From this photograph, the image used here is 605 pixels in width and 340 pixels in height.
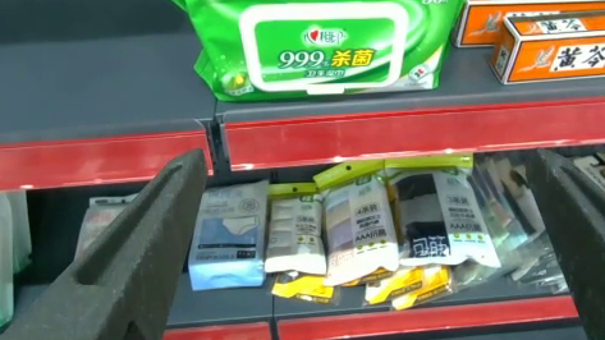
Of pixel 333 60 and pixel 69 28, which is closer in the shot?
pixel 333 60

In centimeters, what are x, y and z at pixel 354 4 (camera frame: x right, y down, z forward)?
(3.5, -10.9, 27.7)

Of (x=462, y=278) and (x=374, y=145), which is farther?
(x=462, y=278)

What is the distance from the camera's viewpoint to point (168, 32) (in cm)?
44.1

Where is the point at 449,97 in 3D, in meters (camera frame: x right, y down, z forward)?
(0.122, -0.060, 0.343)

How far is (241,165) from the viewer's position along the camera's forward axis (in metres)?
0.35

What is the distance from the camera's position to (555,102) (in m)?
0.35

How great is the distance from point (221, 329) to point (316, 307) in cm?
15.7

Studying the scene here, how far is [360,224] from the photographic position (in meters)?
0.69

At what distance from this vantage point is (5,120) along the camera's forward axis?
363 millimetres

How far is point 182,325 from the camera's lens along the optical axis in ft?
2.23

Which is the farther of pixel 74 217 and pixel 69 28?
pixel 74 217

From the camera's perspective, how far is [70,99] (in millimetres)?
376

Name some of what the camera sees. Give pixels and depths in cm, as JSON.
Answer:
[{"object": "green wipes pack", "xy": [321, 18], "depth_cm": 28.0}]

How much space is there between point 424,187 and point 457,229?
0.318 feet

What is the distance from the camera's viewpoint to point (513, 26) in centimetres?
33.3

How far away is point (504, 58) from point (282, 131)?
19.7 cm

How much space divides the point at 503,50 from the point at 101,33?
392mm
